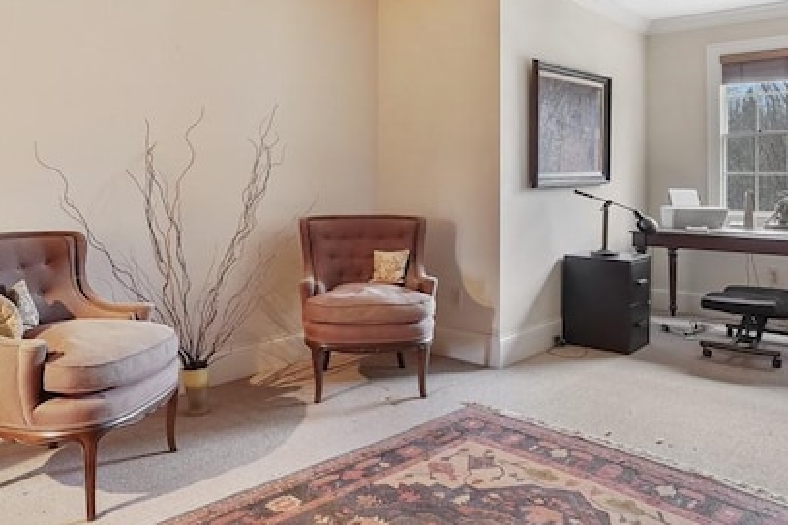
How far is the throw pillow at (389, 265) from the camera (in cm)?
370.3
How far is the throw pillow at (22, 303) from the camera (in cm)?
244.9
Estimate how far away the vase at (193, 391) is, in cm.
302.9
